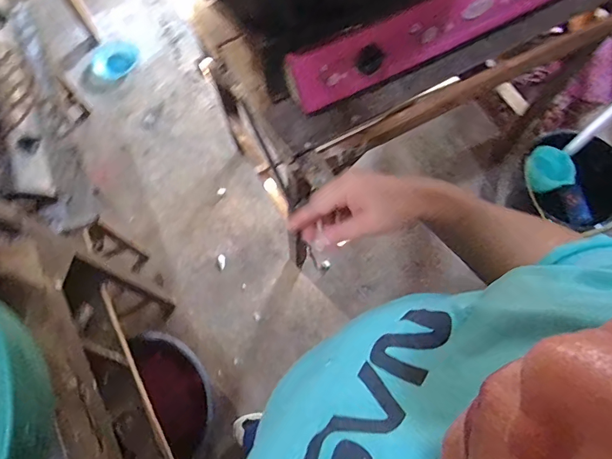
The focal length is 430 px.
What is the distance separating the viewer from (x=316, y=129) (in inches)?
31.00

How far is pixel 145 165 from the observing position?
5.238 ft

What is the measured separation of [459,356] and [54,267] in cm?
67.7

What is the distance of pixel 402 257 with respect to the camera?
1402 millimetres

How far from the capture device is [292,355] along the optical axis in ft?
4.456

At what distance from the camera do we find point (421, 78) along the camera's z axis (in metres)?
0.804

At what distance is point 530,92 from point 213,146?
1180mm

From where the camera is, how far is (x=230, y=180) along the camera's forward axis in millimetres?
1557

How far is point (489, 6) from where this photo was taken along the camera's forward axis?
30.38 inches

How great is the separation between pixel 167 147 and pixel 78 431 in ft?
3.848

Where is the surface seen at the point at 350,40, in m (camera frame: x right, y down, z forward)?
(0.074, -0.316, 0.726)

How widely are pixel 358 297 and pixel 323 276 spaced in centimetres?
13.3

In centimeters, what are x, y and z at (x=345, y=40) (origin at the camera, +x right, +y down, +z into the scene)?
(6.6, -31.5, 72.4)

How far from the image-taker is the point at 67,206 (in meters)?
1.032

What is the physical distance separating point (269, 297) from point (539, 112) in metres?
1.105

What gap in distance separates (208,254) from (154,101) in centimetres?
67.8

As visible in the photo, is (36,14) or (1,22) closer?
(1,22)

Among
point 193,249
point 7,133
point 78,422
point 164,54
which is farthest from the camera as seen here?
point 164,54

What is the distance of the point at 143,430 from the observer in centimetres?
85.7

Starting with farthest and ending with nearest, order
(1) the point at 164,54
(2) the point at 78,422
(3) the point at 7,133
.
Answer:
1. (1) the point at 164,54
2. (3) the point at 7,133
3. (2) the point at 78,422

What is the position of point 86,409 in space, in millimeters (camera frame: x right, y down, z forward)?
(-317, 259, 621)

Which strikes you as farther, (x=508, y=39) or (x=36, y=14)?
(x=36, y=14)
